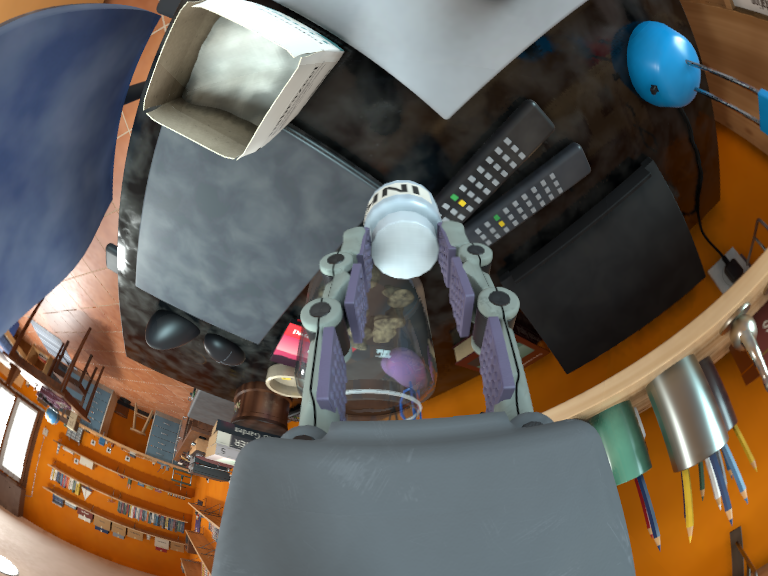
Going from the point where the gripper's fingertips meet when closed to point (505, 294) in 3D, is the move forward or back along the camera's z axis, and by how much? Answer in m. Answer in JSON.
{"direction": "back", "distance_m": 0.044}

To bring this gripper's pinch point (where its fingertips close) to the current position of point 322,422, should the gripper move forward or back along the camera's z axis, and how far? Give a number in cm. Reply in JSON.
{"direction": "back", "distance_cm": 6.6}

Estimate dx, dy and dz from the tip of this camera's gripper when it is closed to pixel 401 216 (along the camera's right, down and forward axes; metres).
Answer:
(-0.002, -0.022, 0.001)

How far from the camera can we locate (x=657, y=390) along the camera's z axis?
0.592 feet

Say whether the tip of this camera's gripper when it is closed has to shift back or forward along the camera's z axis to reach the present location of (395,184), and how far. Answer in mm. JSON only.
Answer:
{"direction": "forward", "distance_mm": 25}

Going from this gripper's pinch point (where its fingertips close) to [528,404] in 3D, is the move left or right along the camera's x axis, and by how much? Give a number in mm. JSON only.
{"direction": "right", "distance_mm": 30}

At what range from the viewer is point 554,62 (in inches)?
7.61

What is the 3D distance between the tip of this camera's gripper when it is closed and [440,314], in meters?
0.345

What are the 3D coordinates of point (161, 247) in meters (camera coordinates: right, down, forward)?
(-0.296, -0.054, 0.306)

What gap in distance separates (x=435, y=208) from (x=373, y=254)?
0.044 m

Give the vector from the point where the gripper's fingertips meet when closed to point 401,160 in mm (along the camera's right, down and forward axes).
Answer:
(8, -120, 143)

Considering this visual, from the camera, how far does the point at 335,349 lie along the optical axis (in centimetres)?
8.7

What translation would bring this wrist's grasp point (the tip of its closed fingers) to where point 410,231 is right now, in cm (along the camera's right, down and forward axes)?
(0.2, -1.5, 0.1)

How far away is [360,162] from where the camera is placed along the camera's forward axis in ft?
0.926

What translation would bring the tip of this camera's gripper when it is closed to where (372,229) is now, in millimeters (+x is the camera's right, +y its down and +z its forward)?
(-17, -19, 17)

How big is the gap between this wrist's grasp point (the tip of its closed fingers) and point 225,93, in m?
0.162

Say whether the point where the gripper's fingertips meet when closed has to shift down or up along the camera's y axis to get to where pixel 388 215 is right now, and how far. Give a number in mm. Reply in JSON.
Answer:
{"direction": "up", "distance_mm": 24}

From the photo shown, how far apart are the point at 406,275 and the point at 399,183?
0.056m

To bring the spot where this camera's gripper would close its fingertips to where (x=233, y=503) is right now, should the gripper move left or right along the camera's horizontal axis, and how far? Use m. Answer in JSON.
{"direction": "left", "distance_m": 0.038}

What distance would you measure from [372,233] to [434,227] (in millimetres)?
34
